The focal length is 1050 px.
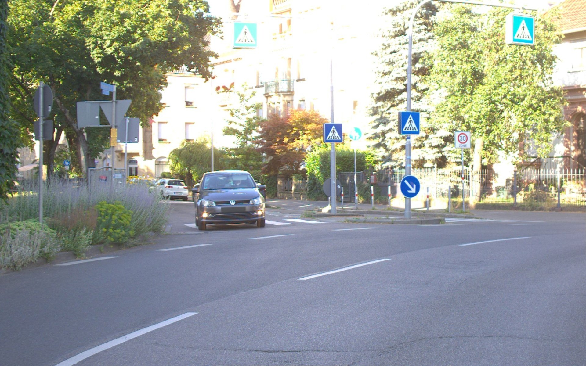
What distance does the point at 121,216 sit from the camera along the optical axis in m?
18.7

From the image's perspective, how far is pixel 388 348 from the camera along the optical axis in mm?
8379

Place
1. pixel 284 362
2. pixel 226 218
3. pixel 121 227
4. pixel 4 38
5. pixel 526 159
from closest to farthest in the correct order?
pixel 284 362, pixel 4 38, pixel 121 227, pixel 226 218, pixel 526 159

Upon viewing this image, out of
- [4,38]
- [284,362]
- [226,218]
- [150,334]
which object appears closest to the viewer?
[284,362]

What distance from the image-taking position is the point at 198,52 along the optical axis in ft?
128

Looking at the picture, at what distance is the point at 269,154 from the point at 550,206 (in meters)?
38.0

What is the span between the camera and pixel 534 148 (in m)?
40.8

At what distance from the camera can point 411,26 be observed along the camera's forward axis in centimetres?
4671

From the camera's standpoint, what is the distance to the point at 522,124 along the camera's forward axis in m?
38.8

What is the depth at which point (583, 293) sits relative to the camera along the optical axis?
11.9m

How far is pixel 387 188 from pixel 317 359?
40.7 meters

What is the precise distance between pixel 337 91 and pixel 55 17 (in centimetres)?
3446

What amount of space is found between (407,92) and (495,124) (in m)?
9.38

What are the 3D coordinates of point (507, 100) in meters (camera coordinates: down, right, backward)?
(-2.90, 8.04, -38.80)

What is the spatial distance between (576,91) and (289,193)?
23.5 metres

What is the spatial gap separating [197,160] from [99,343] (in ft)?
226

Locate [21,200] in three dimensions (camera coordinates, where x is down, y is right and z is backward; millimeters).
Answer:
(394, -4950, -19233)

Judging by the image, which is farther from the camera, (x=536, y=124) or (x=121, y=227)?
(x=536, y=124)

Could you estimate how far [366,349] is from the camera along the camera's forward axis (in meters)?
8.39

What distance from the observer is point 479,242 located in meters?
18.7

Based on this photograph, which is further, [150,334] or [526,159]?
[526,159]

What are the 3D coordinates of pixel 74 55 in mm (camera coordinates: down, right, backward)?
(-4506, -7904, -38196)
